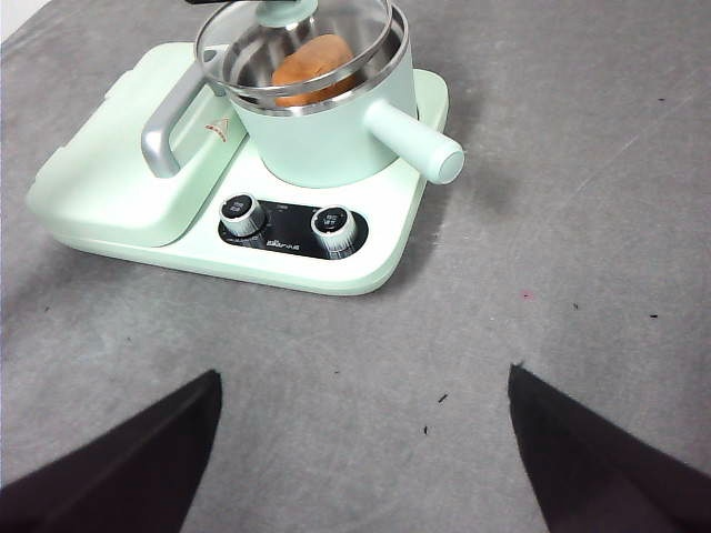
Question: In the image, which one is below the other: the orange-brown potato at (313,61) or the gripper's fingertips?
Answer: the gripper's fingertips

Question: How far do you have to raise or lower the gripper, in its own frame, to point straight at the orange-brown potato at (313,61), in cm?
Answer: up 8 centimeters

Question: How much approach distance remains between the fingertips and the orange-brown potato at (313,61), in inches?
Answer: ~13 inches

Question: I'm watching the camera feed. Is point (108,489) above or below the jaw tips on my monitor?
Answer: below

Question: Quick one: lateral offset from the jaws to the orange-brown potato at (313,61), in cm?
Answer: left 4 centimeters

